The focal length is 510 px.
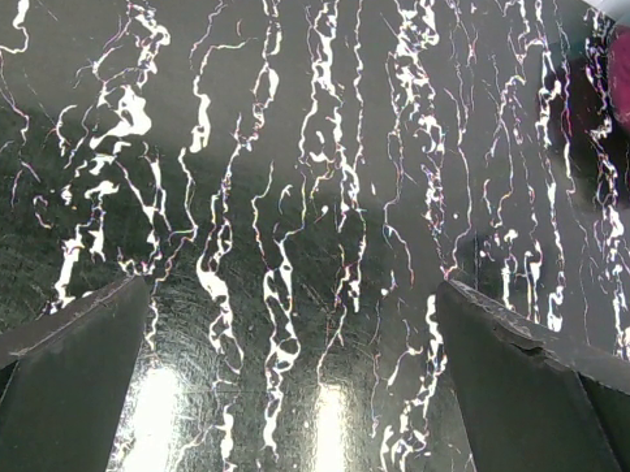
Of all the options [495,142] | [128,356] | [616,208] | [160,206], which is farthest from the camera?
[616,208]

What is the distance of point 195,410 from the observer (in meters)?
0.350

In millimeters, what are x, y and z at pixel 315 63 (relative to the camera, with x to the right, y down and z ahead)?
(0, -163, 475)

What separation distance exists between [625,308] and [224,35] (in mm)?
565

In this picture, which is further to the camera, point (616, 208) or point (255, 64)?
point (616, 208)

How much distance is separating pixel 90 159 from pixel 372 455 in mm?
315

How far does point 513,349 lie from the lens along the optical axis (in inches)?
3.93

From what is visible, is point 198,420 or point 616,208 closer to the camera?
point 198,420

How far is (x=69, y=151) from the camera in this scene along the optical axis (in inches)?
13.59

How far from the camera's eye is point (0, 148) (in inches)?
12.73

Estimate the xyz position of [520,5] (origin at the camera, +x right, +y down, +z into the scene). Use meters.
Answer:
(0.273, -0.307, 0.673)

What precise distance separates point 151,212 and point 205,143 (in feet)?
0.238

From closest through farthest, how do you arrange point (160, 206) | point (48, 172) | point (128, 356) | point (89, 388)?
1. point (89, 388)
2. point (128, 356)
3. point (48, 172)
4. point (160, 206)

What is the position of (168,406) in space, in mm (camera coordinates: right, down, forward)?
(-99, 116, 342)

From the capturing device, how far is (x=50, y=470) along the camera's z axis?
0.302ft

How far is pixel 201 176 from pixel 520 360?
328mm

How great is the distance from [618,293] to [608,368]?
0.641 m

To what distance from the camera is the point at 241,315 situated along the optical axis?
1.253 ft

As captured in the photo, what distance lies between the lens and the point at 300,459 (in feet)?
1.247

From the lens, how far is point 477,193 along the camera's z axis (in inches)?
21.45

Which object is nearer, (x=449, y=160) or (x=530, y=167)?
(x=449, y=160)

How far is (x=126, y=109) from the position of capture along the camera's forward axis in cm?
37.3

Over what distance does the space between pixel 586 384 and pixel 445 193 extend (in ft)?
1.506
